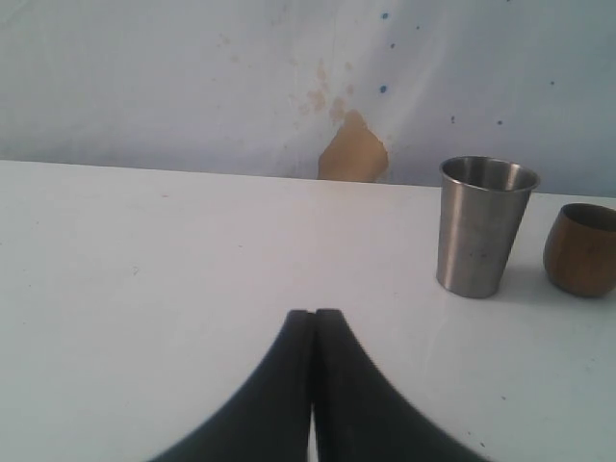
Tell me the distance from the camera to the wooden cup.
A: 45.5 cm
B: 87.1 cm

A

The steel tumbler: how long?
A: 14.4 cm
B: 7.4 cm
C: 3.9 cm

A

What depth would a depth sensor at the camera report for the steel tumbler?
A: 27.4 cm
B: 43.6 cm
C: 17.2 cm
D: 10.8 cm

B

